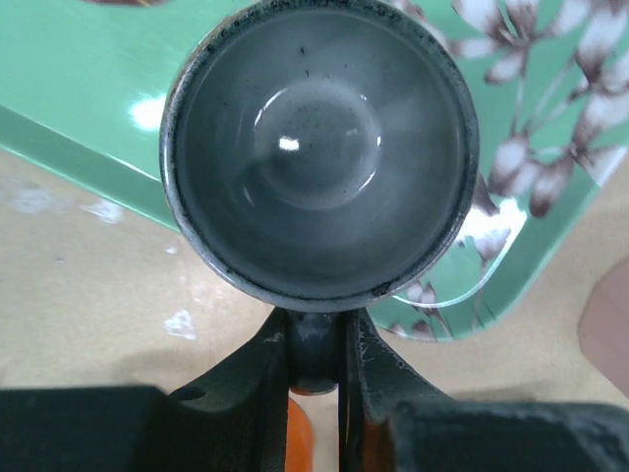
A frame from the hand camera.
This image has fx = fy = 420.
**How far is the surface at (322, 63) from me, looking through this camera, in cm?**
10.7 cm

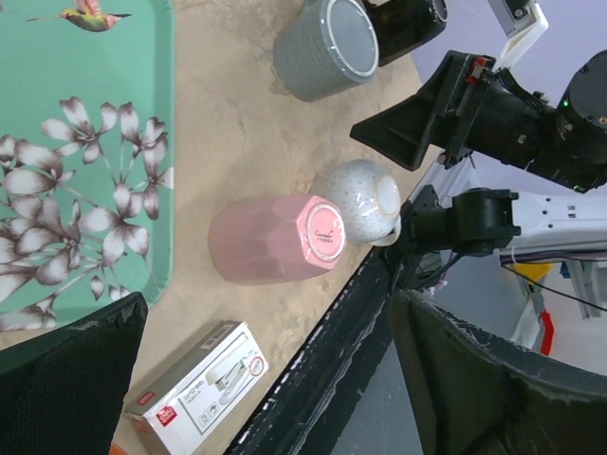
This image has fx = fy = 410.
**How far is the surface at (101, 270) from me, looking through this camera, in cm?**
30.7 cm

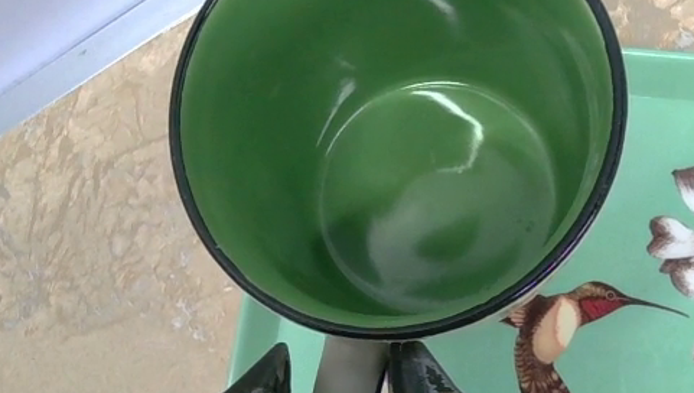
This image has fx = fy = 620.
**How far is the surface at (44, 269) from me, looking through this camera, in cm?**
28.0 cm

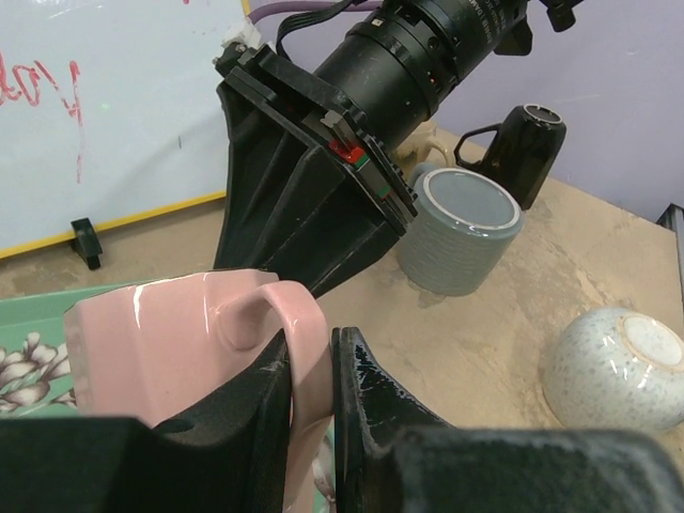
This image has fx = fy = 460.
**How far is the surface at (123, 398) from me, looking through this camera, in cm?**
14.8 cm

